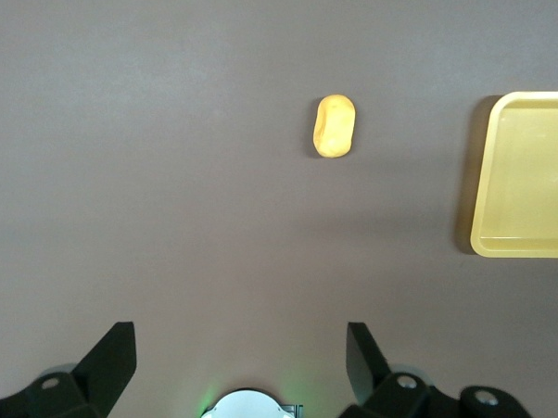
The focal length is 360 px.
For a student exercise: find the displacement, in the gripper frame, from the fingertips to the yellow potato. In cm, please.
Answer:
right: 11; up: 16; forward: 37
